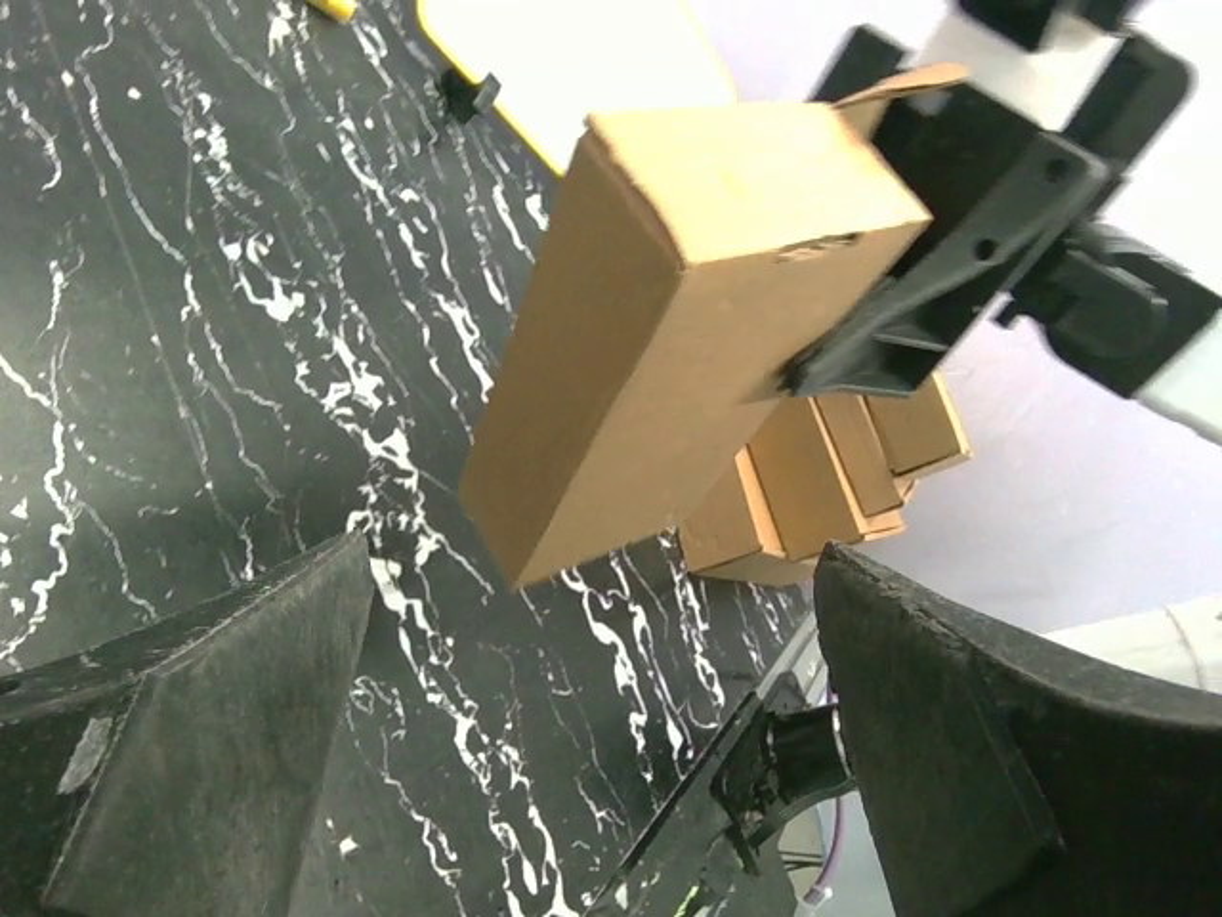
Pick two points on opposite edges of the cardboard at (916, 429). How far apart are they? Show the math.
Physical size ≈ 5.8 cm
Edges: (881, 442), (958, 414)
Size in the image = √((958 − 881)² + (442 − 414)²) = 82 px
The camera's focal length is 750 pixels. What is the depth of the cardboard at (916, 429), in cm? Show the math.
Distance = focal length × physical size ÷ size in the image = 750 × 5.8 ÷ 82 = 53.0 cm
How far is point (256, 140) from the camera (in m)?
0.363
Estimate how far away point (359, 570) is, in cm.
14.2
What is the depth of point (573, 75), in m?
0.587
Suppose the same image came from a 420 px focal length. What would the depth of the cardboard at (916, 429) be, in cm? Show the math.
Distance = focal length × physical size ÷ size in the image = 420 × 5.8 ÷ 82 = 29.7 cm
